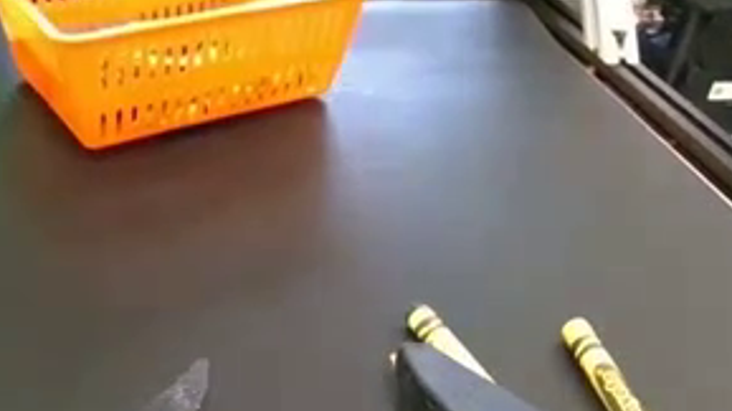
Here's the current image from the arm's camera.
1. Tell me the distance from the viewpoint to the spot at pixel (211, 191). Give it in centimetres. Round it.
32 centimetres.
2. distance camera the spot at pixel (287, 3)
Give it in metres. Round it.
0.34 metres.
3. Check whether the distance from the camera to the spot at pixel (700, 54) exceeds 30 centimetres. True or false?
True.
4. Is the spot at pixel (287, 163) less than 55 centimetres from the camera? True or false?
True.
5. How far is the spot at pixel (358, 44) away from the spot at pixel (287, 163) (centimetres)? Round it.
14 centimetres.
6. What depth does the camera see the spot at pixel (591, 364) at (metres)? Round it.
0.26 metres.
